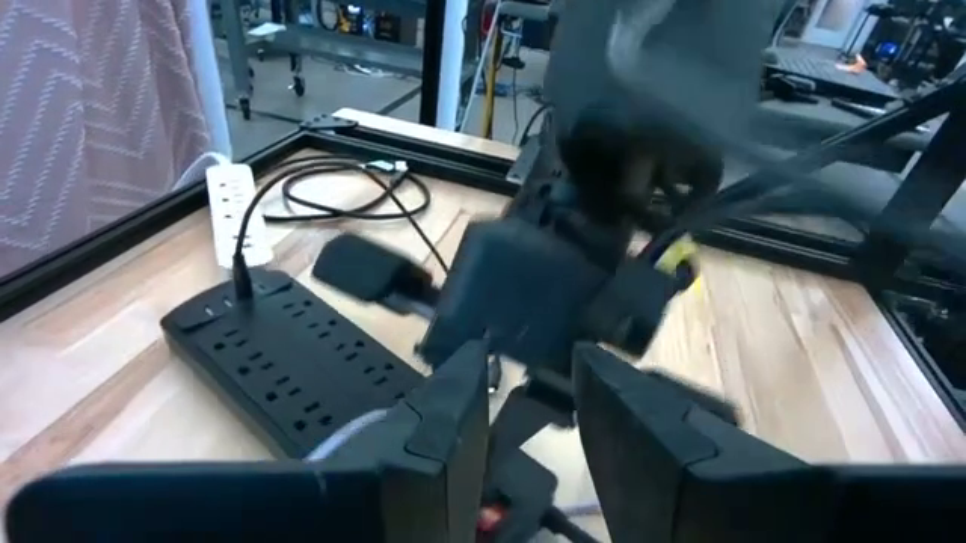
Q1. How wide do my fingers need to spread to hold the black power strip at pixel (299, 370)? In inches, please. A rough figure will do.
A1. 4 inches

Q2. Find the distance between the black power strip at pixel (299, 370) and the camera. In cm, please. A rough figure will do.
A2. Roughly 32 centimeters from the viewpoint.

